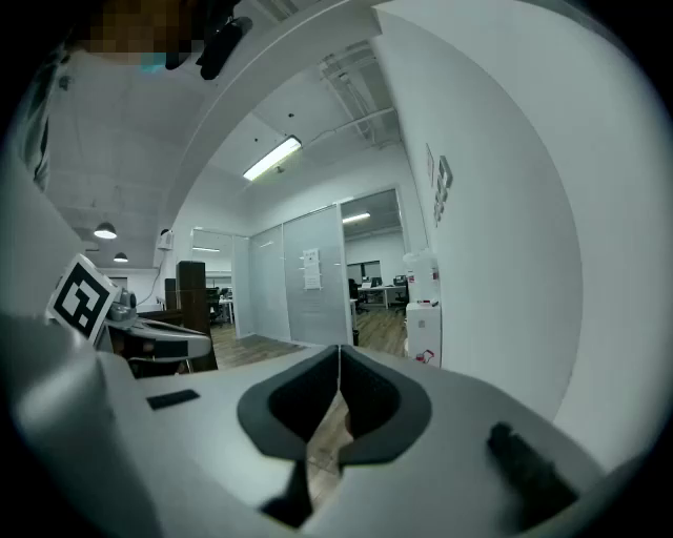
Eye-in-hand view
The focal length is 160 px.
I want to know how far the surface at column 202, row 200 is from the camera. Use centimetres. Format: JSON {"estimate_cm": 268.0}
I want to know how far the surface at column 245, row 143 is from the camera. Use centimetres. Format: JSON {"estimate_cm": 228.2}
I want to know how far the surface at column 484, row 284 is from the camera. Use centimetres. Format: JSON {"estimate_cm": 31.4}
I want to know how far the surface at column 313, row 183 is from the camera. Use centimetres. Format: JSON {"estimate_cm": 272.5}
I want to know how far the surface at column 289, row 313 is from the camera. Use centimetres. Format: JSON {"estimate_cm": 289.4}
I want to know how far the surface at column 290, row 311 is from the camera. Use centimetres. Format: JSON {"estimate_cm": 288.0}
